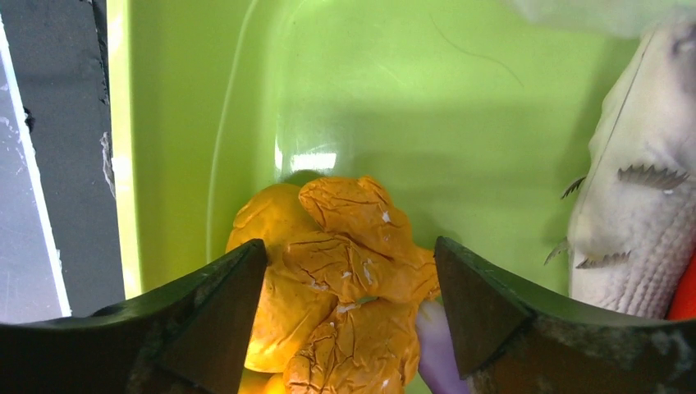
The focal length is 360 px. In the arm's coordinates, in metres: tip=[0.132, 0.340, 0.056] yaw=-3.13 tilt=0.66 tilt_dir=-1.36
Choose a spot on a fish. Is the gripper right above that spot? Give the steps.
Fish: pixel (629, 241)
Going straight down, the gripper lands at: (349, 244)
Error right in the image ≈ 0.113 m
Error up in the image ≈ 0.003 m
Image right, in the arm's axes = (cos(yaw), sin(yaw)) = (cos(-3.13), sin(-3.13)) = (-1.000, -0.012)
Image up, in the arm's axes = (-sin(yaw), cos(yaw)) = (0.012, -1.000)
Move = error right × image right + error up × image up = 0.113 × (-1.000, -0.012) + 0.003 × (0.012, -1.000) = (-0.113, -0.004) m
New position = tip + move = (0.132, 0.340) + (-0.113, -0.004) = (0.019, 0.336) m
Length of the move = √((-0.113)² + (-0.004)²) = 0.113 m
Lined up (within 0.02 m)? 0.113 ≥ 0.02, so no
